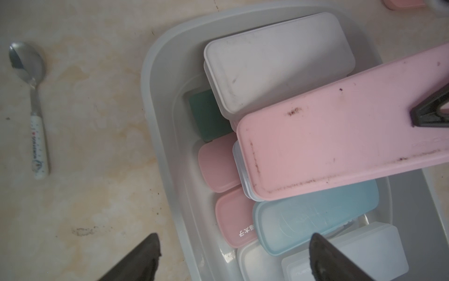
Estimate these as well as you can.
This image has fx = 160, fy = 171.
<question>For the fingers to point straight at the white case at (274, 63), how much horizontal and vertical travel is needed? (in centimeters)</question>
<answer>5.5 centimeters right, 8.8 centimeters up</answer>
<question>Before approaching the green case at (206, 114), how far must I move horizontally and vertically to be lined up? (in centimeters)</question>
<answer>3.5 centimeters left, 2.4 centimeters up</answer>
<question>Say whether the pink case at (340, 141) is less than 5 centimeters from the pincer tips. (yes/no)</question>
<answer>no</answer>
<question>Measured only along the gripper's pointing direction, how far away from the fingertips is the white case at (274, 63)? (in centimeters)</question>
<answer>15.3 centimeters</answer>
